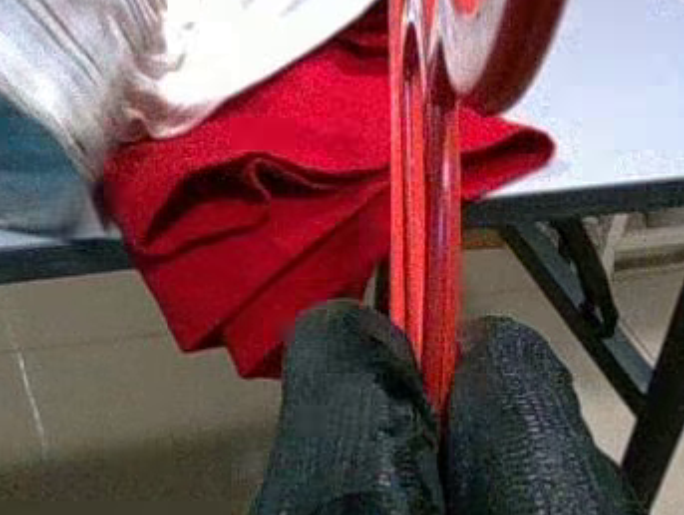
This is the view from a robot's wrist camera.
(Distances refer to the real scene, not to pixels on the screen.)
**what is distance between the spot at (46, 164) and the spot at (284, 200)**
0.087 m

**what is distance between the spot at (312, 174) and the spot at (28, 170)**
0.103 m

**what is distance between the spot at (306, 250) and the spot at (240, 204)**
0.029 m

**the depth at the spot at (306, 250)?**
0.298 m

**Is the spot at (284, 478) more remote from the camera than the spot at (28, 170)? Reply YES or NO.**
NO

